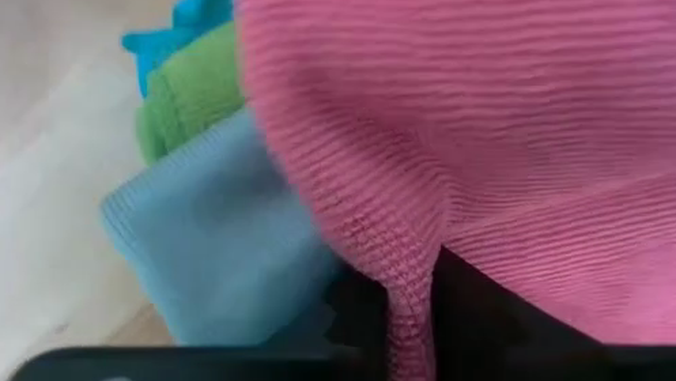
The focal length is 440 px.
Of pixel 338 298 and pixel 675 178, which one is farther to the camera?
pixel 675 178

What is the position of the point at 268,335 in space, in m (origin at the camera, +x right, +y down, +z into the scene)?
(-0.013, 0.028, 0.086)

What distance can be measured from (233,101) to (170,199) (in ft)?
0.10

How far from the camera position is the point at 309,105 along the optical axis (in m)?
0.08

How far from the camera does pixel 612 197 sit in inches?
4.36

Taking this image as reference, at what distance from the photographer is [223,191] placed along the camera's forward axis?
3.51 inches

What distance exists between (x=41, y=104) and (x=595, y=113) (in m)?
0.14

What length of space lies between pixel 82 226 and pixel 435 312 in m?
0.11

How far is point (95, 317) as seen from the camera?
0.462ft

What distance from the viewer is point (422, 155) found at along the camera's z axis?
0.09m

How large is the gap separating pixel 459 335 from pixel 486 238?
5.0cm

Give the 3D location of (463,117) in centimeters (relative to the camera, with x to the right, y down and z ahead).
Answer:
(2.3, -1.4, 8.1)

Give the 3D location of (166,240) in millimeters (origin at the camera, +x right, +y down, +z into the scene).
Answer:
(-34, 10, 88)

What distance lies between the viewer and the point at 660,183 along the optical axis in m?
0.11

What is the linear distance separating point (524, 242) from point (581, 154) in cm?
3.5

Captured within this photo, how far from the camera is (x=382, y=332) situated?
0.243 feet

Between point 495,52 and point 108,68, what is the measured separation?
114 millimetres

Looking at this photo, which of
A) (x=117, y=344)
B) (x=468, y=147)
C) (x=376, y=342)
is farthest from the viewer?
(x=117, y=344)

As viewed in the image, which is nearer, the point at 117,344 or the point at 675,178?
the point at 675,178

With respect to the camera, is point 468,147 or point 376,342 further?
point 468,147

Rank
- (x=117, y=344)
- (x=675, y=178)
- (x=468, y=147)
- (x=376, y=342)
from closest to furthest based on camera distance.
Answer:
(x=376, y=342) → (x=468, y=147) → (x=675, y=178) → (x=117, y=344)

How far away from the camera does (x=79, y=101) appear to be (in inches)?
5.23

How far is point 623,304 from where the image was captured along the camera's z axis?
12.6cm
